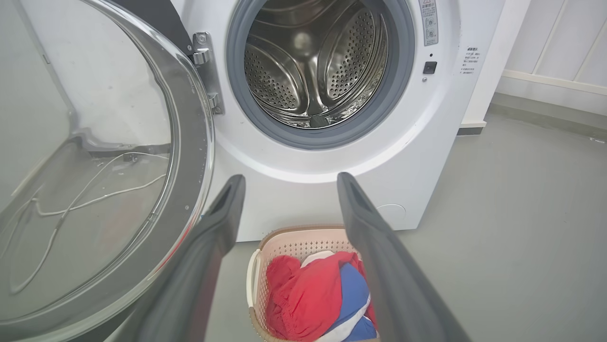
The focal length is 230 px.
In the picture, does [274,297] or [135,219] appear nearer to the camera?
[135,219]

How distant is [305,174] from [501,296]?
0.565 m

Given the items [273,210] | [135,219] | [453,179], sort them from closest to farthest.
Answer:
[135,219] → [273,210] → [453,179]

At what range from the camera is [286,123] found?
51.8 cm

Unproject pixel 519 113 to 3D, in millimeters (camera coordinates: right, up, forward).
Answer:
(1318, 297, 1357)

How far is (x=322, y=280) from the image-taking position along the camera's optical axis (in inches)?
17.67

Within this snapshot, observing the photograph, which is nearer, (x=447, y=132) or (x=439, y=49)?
(x=439, y=49)

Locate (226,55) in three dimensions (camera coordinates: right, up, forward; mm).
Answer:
(-129, 184, 397)

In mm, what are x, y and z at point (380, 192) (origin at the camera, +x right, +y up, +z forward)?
(194, -72, 575)

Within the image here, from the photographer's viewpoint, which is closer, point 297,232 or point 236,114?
point 236,114

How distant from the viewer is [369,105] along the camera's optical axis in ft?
1.616

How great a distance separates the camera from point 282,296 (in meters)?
0.477

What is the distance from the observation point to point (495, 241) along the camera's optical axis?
668mm

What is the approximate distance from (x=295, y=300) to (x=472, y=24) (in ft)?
1.901

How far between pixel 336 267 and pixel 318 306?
3.08 inches

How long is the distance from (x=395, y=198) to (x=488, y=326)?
1.106ft

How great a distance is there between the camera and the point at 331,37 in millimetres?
715

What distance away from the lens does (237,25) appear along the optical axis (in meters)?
0.373

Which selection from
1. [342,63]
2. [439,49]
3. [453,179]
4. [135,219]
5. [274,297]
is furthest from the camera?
[453,179]

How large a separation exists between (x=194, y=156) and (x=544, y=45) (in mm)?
2002

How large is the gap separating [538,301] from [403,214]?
0.368m

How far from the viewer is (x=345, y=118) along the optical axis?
0.516m

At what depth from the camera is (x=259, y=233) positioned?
62.8 centimetres
